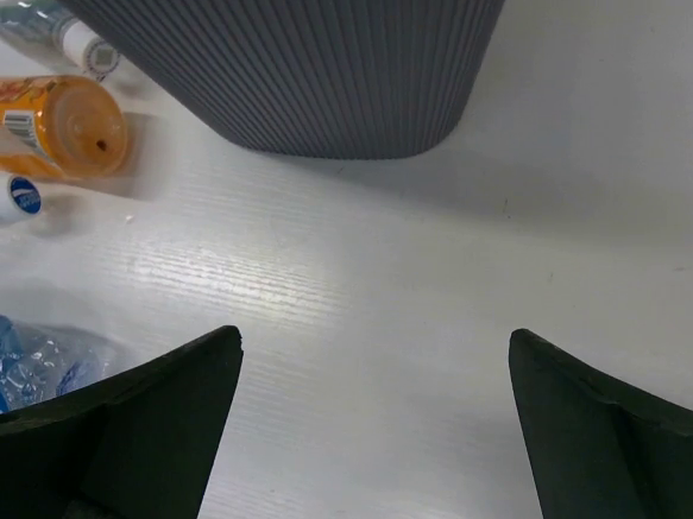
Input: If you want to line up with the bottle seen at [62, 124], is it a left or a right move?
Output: Left
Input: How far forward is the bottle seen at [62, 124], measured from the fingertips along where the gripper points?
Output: ~0.166 m
